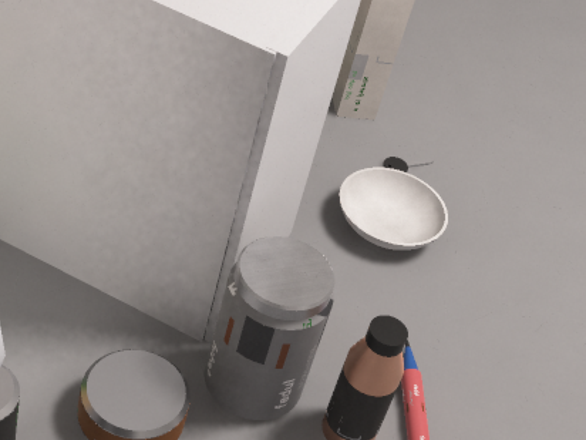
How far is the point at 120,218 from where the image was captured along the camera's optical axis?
95.4cm

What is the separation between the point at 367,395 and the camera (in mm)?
901

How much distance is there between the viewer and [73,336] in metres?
0.97

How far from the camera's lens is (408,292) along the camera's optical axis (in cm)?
109.7

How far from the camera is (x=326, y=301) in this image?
34.62 inches

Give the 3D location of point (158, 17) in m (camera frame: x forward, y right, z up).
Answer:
(0.817, -0.095, 0.143)

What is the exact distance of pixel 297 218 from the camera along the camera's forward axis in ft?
3.73

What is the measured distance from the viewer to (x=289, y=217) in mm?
1076

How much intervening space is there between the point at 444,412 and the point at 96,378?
300 mm

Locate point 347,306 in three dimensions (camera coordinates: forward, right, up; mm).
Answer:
(1067, 50, -79)

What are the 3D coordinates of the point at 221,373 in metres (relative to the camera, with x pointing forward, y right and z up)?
(0.930, -0.057, -0.121)

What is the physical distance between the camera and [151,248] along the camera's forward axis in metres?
0.96

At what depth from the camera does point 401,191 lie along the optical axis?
3.869 ft
